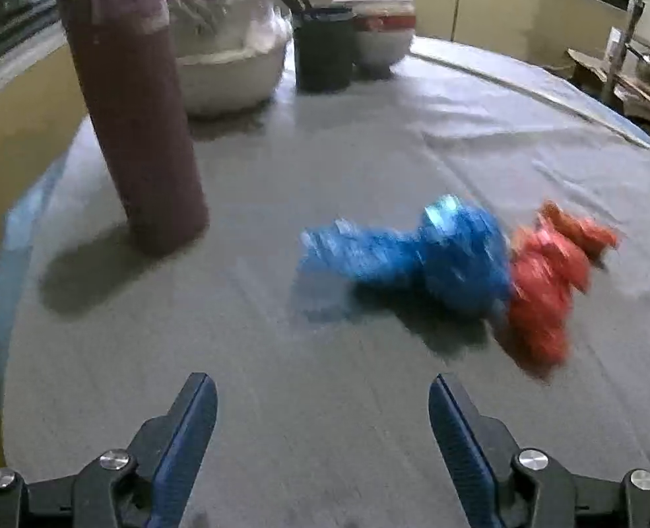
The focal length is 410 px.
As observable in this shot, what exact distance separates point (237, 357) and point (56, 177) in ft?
0.991

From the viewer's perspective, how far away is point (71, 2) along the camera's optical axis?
0.458 ft

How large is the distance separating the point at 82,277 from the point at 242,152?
187mm

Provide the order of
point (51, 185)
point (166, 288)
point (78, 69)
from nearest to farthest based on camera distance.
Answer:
point (78, 69) → point (166, 288) → point (51, 185)

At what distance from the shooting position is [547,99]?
0.500 m

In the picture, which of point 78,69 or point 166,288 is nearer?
point 78,69

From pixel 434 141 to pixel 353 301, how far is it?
22.2 cm

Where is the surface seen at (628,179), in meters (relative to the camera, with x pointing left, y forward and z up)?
(-0.360, 0.373, 0.103)

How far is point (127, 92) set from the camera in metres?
0.190

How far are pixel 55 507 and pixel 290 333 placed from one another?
0.599 feet

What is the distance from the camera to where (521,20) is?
3.912ft

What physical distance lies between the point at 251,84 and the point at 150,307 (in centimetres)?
26.1

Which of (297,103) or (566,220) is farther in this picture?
(297,103)

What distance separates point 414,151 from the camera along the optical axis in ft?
1.228

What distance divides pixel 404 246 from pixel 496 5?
145.1cm

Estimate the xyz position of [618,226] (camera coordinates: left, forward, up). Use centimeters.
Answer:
(-28.3, 31.5, 3.8)

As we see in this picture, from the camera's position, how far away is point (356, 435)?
0.196 m

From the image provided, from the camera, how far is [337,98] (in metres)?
0.450

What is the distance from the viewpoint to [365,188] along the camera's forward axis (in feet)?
1.091

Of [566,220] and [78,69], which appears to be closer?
[78,69]

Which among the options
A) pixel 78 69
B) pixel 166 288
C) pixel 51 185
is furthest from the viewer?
pixel 51 185

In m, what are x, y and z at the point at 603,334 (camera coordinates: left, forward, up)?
(-0.198, 0.236, -0.049)

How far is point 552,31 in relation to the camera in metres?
1.195
